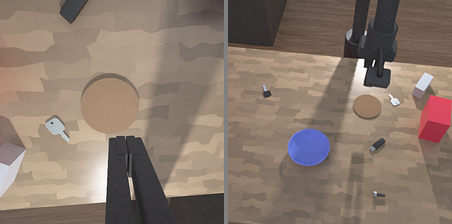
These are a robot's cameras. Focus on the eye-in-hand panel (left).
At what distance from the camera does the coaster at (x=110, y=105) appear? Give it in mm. Close to 187 mm.
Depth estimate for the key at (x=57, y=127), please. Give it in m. I'd say 0.197 m.
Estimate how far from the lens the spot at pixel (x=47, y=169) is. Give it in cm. It's roughly 22.5 cm from the lens.
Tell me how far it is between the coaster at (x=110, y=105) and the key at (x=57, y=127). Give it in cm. The distance is about 8.7 cm.
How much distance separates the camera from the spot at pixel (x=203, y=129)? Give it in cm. It's roughly 21.0 cm from the lens.
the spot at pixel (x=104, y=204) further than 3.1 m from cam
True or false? False
